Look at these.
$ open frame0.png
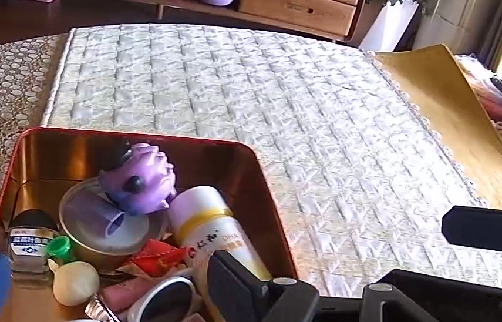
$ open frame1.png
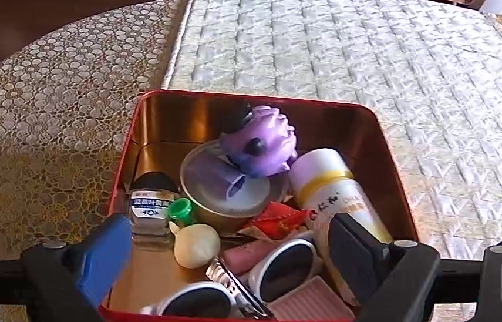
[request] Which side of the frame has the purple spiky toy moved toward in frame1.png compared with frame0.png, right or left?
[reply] Right
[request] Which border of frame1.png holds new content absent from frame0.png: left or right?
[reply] Left
